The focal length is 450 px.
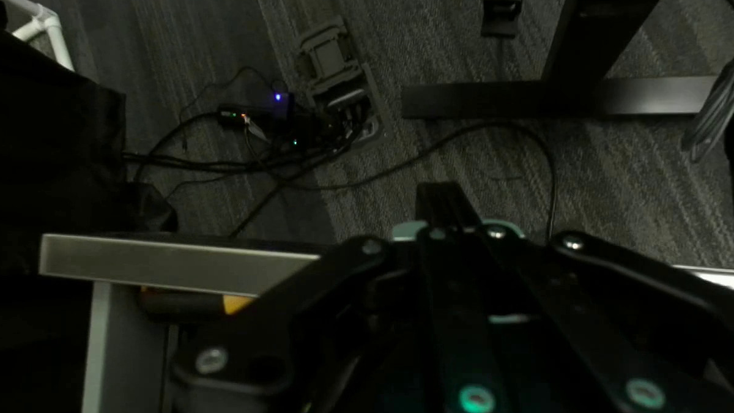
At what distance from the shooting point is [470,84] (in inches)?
35.87

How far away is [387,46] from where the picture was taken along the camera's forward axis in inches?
40.78

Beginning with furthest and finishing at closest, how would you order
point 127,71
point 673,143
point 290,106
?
point 127,71
point 290,106
point 673,143

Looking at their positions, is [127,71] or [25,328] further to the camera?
[127,71]

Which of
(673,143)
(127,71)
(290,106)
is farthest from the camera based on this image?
(127,71)

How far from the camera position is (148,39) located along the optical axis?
1.226 metres

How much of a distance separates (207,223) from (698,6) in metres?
1.166

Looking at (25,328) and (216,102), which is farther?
(216,102)

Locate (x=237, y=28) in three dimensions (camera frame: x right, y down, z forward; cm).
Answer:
(-33.0, -45.4, 114.8)

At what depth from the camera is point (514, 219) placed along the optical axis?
0.931m

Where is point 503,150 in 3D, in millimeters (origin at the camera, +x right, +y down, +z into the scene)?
(290, -120, 945)

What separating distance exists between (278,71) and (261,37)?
10.5 centimetres

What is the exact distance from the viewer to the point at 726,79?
1.513 ft

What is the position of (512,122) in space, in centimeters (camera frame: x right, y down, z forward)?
(30.7, -17.9, 94.1)

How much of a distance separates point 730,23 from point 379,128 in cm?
71.1

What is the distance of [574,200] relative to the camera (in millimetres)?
900

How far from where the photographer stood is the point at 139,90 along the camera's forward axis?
1.221 metres

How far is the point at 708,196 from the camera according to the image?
0.835m

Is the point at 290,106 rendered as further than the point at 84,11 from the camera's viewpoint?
No

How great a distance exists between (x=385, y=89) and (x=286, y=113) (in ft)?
0.759

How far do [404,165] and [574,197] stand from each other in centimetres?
36.1

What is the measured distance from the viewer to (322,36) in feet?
3.493

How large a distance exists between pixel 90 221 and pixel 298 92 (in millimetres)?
552
